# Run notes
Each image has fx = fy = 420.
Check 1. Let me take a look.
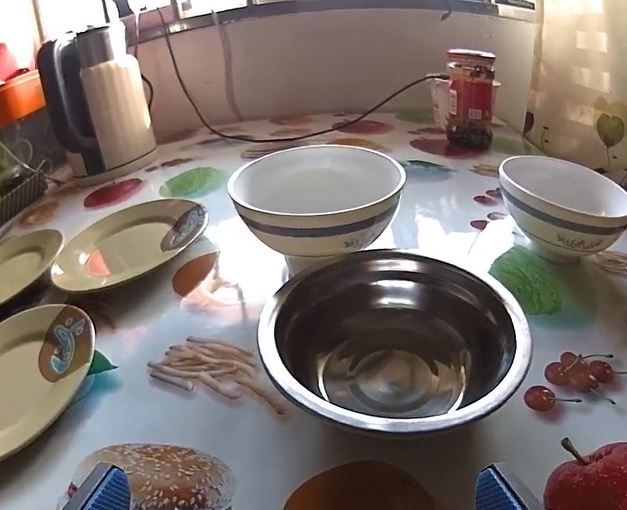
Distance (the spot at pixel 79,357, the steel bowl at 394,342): 19 centimetres.
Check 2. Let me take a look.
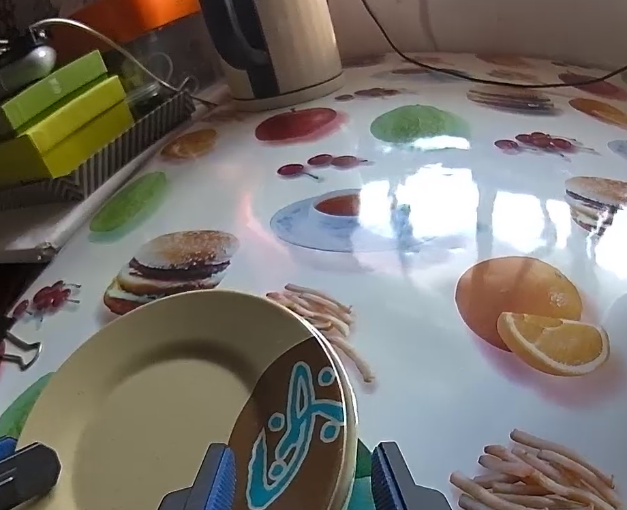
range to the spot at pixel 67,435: 15 centimetres.
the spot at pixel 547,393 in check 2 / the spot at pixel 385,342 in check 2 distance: 8 centimetres.
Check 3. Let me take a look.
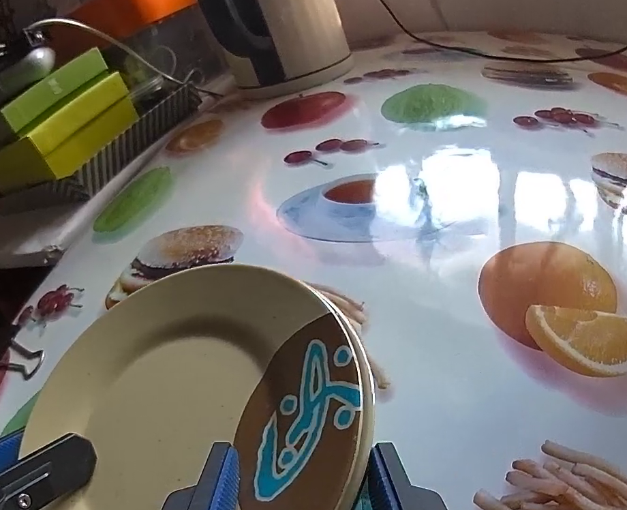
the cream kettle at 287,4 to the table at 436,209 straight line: 31 centimetres.
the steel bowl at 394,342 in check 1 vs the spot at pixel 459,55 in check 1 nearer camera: The steel bowl at 394,342 in check 1.
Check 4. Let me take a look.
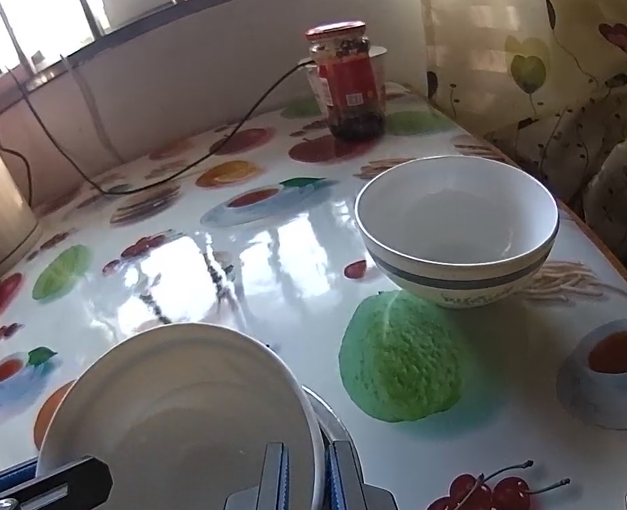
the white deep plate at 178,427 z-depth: 15 centimetres.
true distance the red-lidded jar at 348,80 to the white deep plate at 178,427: 39 centimetres.
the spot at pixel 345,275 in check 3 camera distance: 20 centimetres.
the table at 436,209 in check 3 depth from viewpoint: 22 centimetres.
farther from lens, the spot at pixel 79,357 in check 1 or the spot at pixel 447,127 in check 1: The spot at pixel 447,127 in check 1.
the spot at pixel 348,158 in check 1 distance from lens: 30 centimetres.
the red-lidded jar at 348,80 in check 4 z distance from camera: 42 centimetres.
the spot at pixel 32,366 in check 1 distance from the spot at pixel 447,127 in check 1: 56 centimetres.
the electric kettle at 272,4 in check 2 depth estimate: 40 centimetres.
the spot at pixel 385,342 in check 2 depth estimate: 18 centimetres.
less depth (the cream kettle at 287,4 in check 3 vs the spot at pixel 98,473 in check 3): The spot at pixel 98,473 in check 3.
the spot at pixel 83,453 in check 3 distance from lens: 13 centimetres.
